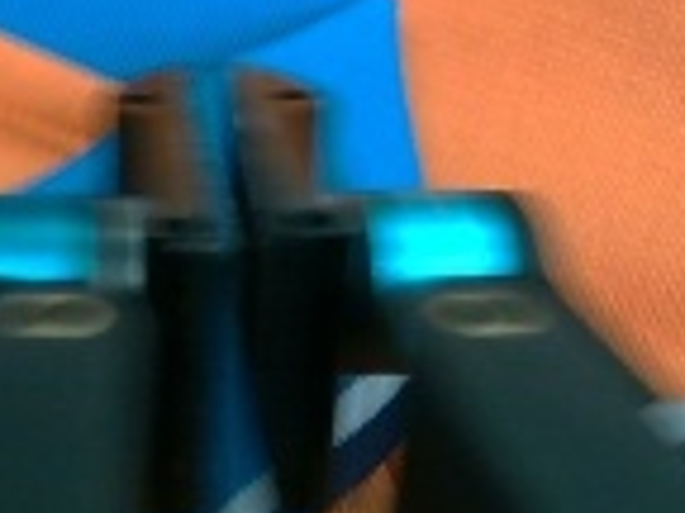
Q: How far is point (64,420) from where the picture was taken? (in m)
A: 0.061 metres
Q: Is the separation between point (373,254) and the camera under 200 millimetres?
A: Yes
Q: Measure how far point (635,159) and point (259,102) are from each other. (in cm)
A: 4.7 centimetres
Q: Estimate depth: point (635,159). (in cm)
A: 12.7 centimetres
